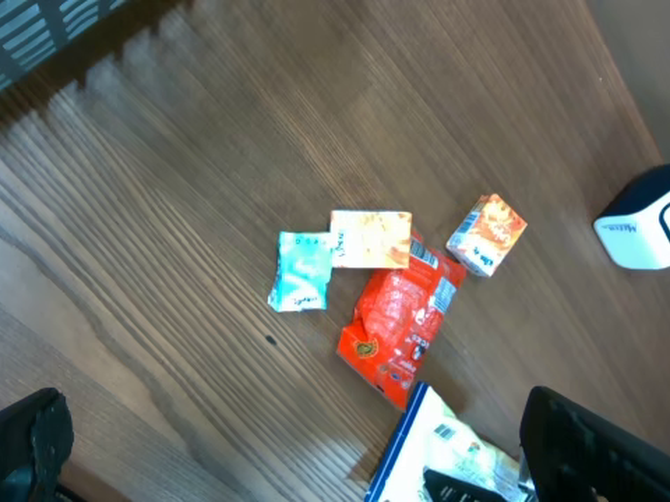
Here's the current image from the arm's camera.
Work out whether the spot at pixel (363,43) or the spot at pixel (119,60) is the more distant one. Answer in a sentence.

Of the two, the spot at pixel (363,43) and the spot at pixel (119,60), the farther is the spot at pixel (363,43).

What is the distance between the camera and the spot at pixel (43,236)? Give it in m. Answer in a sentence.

The spot at pixel (43,236) lies at roughly 0.340m from the camera.

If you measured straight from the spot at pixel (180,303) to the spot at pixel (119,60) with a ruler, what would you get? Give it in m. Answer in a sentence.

Taking depth into account, the spot at pixel (180,303) and the spot at pixel (119,60) are 0.207m apart.

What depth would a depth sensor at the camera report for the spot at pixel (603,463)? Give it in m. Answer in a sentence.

The distance between the lens and the spot at pixel (603,463) is 0.074m.

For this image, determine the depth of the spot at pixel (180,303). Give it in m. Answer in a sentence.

The estimated depth of the spot at pixel (180,303) from the camera is 0.391m.

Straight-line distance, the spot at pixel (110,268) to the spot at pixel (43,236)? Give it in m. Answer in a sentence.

Between the spot at pixel (110,268) and the spot at pixel (43,236), the distance is 0.056m.

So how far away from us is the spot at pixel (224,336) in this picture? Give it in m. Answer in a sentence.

In camera coordinates, the spot at pixel (224,336) has a depth of 0.410m.

